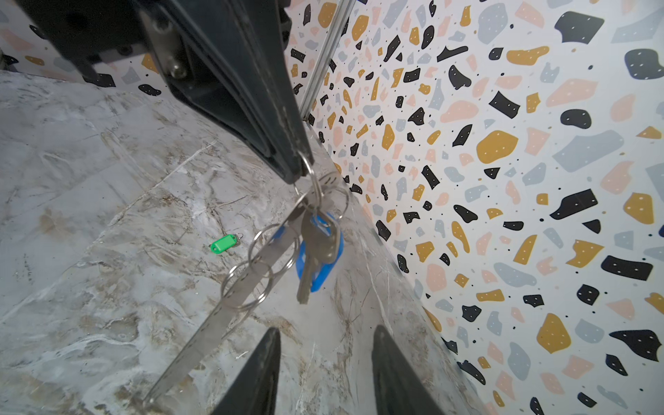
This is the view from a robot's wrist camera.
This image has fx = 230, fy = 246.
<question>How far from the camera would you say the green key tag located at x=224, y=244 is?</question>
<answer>About 16.8 inches.</answer>
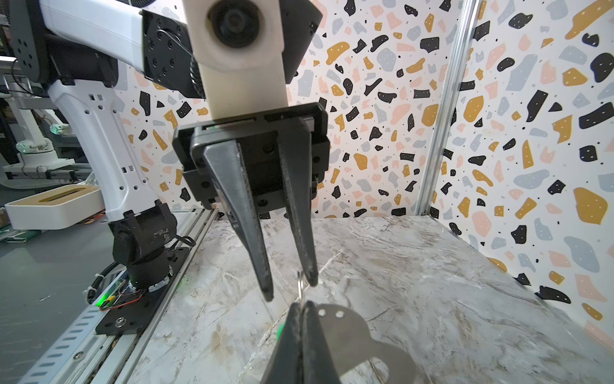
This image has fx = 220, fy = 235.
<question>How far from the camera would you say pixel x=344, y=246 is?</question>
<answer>About 22.0 inches.</answer>
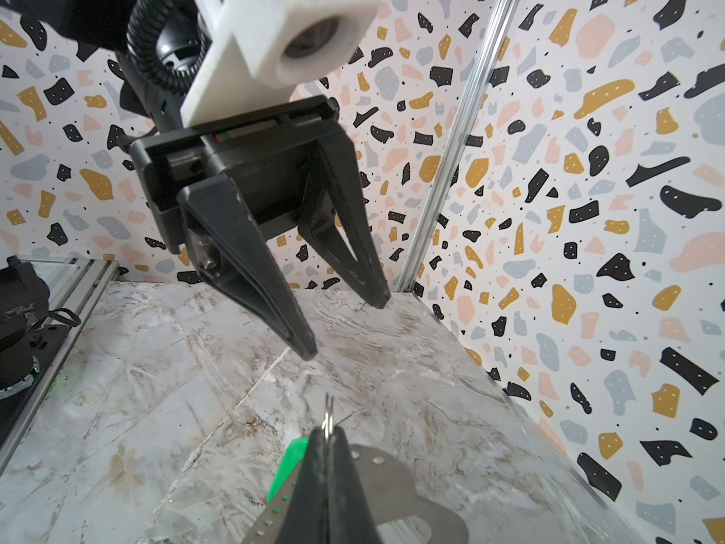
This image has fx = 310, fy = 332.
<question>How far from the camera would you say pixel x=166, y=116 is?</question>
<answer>About 5.8 inches.</answer>
